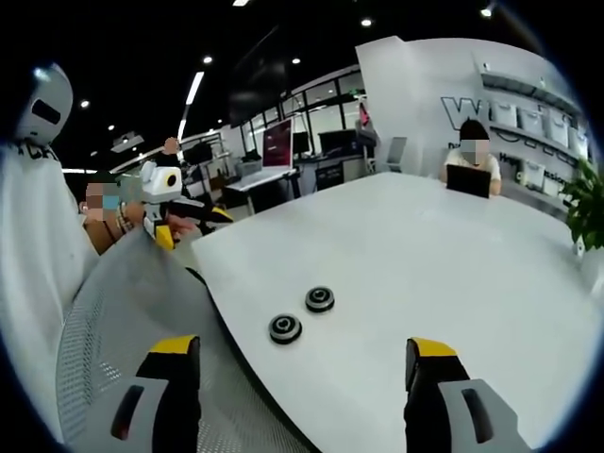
How much further from the camera does point column 385, row 119 appear to be than point column 362, row 241? (in centimetres) Just the number. -> 159.9
What is the distance between the camera and point column 351, row 340? (in centimetres) Just the number. -> 22.6
From where the camera is, is point column 184, row 128 the more distant one compared to point column 412, row 387? -> yes
